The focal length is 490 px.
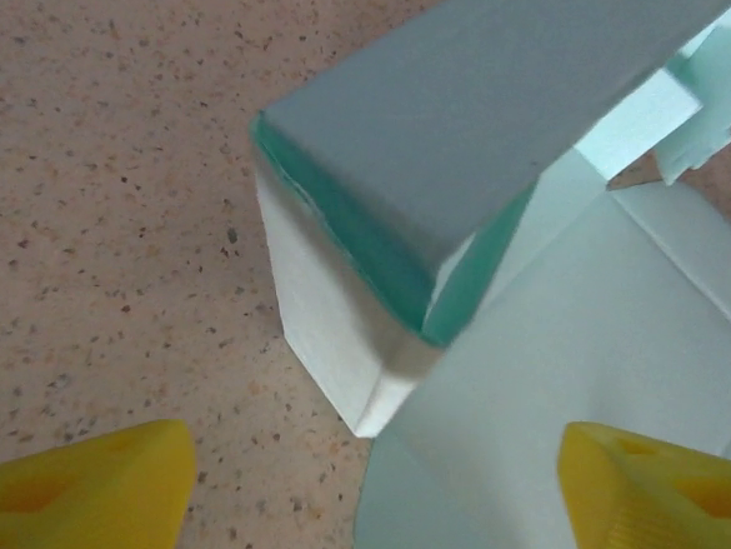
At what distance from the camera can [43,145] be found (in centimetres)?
16.4

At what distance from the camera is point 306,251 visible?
82 mm

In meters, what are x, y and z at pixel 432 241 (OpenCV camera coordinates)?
(0.009, -0.004, 0.062)

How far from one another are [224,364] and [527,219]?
0.424ft

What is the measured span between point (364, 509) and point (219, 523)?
44 mm

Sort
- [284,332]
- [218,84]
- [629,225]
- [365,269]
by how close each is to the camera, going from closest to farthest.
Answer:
[365,269] → [284,332] → [218,84] → [629,225]

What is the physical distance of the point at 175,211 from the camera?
0.167m

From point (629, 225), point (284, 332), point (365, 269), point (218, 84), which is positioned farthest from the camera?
point (629, 225)

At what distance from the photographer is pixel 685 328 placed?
19.8 centimetres

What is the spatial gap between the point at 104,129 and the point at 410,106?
0.141 metres

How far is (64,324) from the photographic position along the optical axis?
0.150 meters

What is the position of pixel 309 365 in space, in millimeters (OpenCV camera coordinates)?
(-17, 28, 152)

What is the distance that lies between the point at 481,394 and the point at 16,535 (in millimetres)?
141

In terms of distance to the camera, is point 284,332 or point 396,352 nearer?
point 396,352

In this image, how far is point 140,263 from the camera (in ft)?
0.524

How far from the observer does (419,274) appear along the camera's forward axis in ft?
0.205

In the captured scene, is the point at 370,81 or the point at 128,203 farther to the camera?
the point at 128,203

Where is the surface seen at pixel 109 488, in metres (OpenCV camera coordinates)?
(-0.035, 0.029, 0.067)

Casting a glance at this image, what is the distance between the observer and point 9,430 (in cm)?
13.9

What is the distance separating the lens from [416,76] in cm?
7.6

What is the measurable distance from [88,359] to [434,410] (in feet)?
0.366

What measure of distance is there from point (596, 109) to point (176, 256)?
135 millimetres

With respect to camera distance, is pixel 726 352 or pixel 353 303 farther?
pixel 726 352
